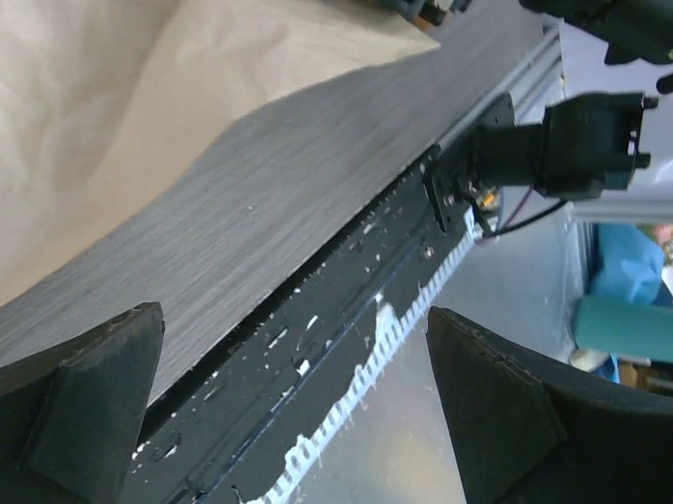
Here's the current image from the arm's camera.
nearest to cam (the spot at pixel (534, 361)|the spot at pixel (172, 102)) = the spot at pixel (534, 361)
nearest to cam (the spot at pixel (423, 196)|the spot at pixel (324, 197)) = the spot at pixel (324, 197)
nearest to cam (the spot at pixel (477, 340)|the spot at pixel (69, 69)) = the spot at pixel (477, 340)
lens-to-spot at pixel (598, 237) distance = 92.3 centimetres
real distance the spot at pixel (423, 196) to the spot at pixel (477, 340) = 33.8 centimetres
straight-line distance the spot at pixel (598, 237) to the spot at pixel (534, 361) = 95.4 centimetres
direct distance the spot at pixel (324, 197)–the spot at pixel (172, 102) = 13.1 centimetres
